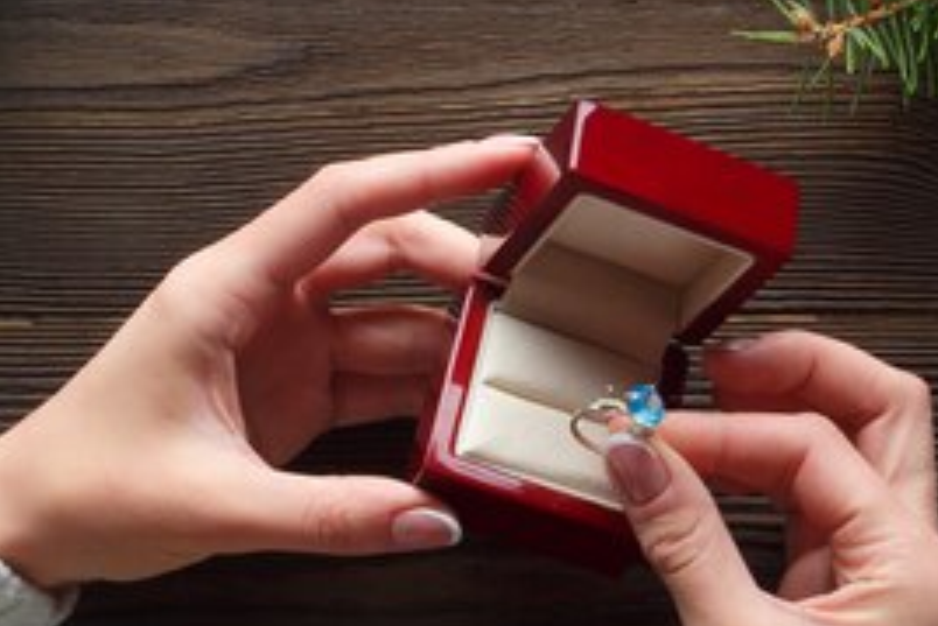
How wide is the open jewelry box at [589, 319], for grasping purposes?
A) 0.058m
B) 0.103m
A
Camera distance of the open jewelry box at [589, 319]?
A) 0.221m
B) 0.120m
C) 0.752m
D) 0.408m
C
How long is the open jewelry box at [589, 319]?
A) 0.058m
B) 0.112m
B
